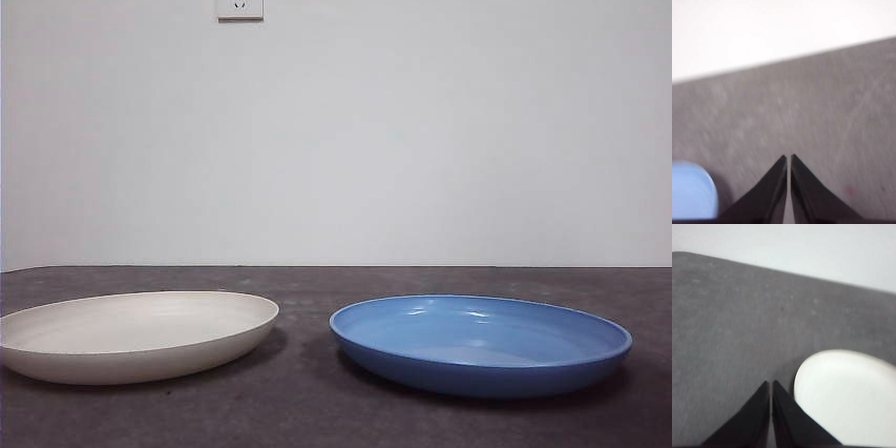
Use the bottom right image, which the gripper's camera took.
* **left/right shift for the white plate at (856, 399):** 0.118 m right
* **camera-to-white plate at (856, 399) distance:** 0.300 m
